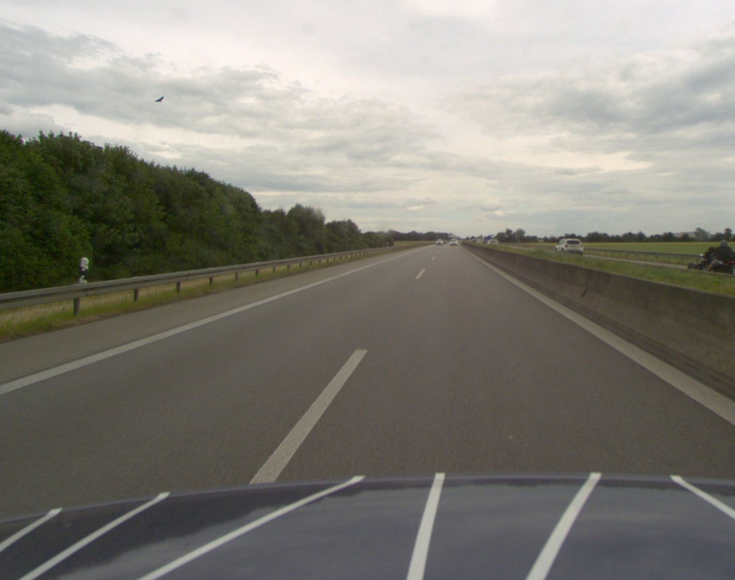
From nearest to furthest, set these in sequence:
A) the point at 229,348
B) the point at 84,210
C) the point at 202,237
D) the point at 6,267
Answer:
the point at 229,348 → the point at 6,267 → the point at 84,210 → the point at 202,237

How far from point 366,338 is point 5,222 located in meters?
38.7

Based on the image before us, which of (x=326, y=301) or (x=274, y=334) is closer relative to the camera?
(x=274, y=334)

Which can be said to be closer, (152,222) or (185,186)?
(152,222)

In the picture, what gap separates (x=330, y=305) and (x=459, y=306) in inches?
133

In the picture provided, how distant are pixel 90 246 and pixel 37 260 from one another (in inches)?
258

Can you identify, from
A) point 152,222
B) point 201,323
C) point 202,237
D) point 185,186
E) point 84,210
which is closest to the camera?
point 201,323

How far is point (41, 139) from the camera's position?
4815 centimetres

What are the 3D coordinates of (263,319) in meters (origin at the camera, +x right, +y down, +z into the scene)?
(-2.14, 0.60, 10.73)

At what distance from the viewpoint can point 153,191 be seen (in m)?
62.4

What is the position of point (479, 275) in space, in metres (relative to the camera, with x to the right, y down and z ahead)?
(4.98, -0.60, 19.40)

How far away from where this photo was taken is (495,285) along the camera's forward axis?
1545cm

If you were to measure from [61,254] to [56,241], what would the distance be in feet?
3.71

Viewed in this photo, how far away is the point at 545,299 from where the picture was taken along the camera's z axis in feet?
37.9

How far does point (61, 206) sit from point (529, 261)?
40079 mm

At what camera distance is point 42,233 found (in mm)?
38968

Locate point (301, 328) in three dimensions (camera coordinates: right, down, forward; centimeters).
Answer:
(-116, 71, 935)

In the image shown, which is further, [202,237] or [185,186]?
[185,186]

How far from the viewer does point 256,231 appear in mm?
77892

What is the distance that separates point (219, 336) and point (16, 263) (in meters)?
34.2

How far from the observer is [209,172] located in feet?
259

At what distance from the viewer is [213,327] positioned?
32.8ft

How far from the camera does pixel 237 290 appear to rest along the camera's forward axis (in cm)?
1745
